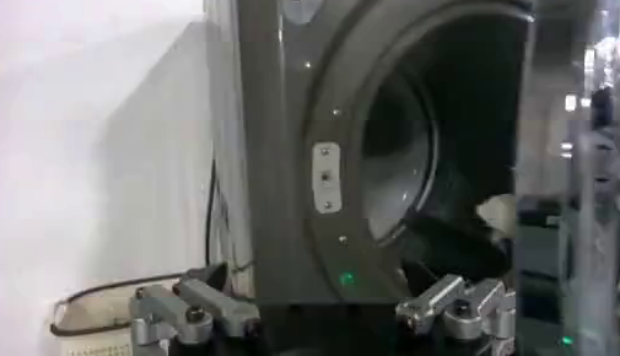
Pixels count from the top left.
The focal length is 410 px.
From where this photo was taken, how far away is the spot at pixel (x=462, y=7)? Measure in cm. Use a full sentence. Relative to the camera, the spot at pixel (x=462, y=7) sits at a depth of 55.3 cm.
Are the camera and the spot at pixel (x=319, y=174) separated by more than 100 cm? no
how far is the spot at pixel (x=302, y=197) from the spot at pixel (x=319, y=174) in real life
Measure in cm. Use a full sentence. The real-world distance between the spot at pixel (x=319, y=174) and the spot at pixel (x=302, y=197) is approximately 3.6 cm.
